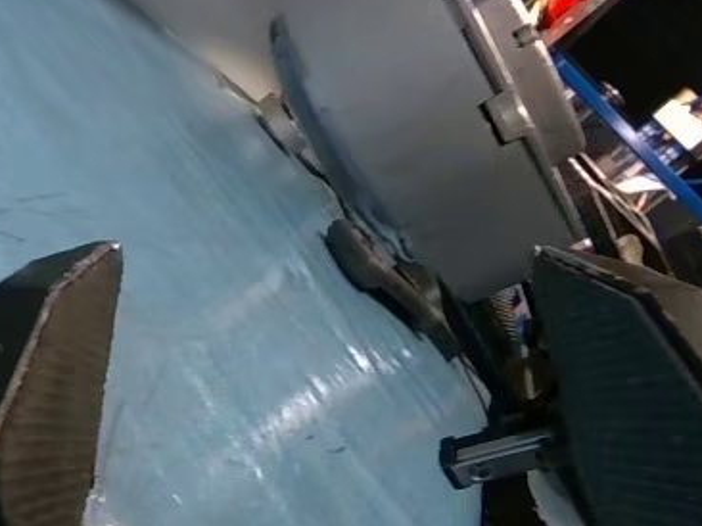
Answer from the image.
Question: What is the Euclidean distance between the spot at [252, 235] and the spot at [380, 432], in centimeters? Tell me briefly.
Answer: The spot at [252, 235] and the spot at [380, 432] are 17.8 cm apart.

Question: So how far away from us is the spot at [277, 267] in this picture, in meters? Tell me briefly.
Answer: The z-distance from the camera to the spot at [277, 267] is 0.590 m.

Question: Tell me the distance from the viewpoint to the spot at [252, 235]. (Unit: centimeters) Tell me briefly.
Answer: The spot at [252, 235] is at a depth of 59.5 cm.

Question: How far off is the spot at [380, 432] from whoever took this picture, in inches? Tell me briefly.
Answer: The distance between the lens and the spot at [380, 432] is 21.0 in.

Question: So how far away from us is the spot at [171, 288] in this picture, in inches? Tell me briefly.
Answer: The spot at [171, 288] is at a depth of 15.1 in.

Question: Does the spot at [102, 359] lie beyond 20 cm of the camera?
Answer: no

